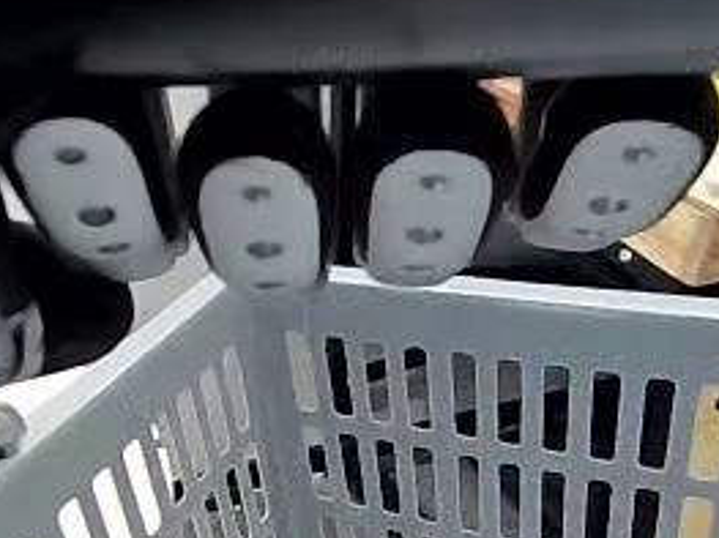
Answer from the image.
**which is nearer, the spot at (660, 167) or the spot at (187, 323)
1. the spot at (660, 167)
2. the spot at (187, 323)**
1

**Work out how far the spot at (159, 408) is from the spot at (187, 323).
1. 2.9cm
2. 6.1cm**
1

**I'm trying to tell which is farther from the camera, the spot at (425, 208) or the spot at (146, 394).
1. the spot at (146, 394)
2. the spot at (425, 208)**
1

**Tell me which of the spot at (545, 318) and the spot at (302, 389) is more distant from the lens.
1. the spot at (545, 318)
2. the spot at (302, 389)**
2

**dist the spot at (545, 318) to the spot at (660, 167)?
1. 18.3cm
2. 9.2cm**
1

